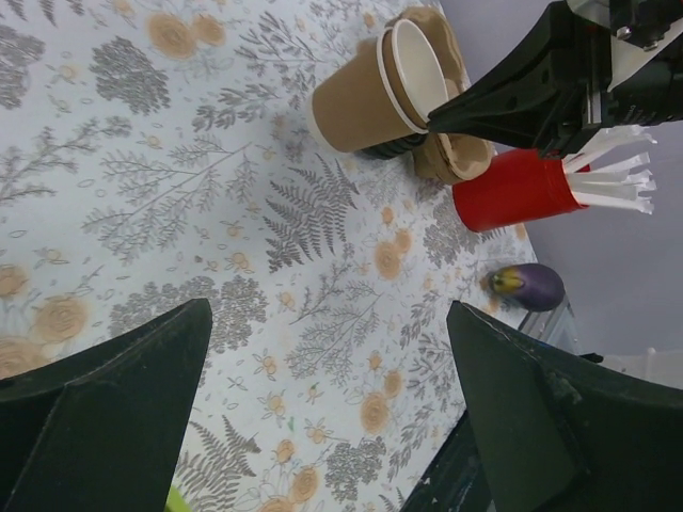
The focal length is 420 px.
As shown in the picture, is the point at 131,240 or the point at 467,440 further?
the point at 467,440

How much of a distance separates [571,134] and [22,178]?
14.15 inches

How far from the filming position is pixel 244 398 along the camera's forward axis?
355 millimetres

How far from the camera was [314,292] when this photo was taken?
42.1cm

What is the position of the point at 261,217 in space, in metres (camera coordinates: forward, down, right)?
(0.393, -0.040, -0.067)

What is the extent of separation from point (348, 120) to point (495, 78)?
12.1 centimetres

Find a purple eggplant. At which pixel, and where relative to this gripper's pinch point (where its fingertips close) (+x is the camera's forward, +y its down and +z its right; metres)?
[528, 286], offset (0.456, 0.021, 0.286)

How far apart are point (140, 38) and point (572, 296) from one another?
829 mm

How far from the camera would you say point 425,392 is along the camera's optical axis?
0.509 meters

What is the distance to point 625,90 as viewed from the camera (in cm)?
23.4

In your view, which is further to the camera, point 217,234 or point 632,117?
point 217,234

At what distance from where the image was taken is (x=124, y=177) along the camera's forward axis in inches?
12.50

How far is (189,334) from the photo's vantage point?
0.421 feet

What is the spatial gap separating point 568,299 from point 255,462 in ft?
2.359

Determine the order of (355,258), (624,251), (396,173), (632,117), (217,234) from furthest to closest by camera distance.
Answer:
(624,251) > (396,173) > (355,258) > (217,234) > (632,117)

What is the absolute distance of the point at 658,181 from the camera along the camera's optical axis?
640 millimetres

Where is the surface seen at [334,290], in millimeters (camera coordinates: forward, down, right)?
(439, 32, 1)

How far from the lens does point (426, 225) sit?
56.1 centimetres
